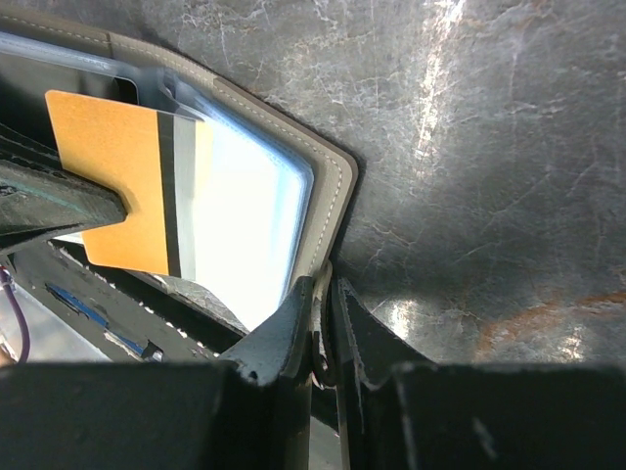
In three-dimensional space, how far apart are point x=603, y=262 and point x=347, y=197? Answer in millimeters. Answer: 68 millimeters
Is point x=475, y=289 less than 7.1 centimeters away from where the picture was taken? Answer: No
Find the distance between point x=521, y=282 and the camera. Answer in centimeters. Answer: 10.7 centimeters
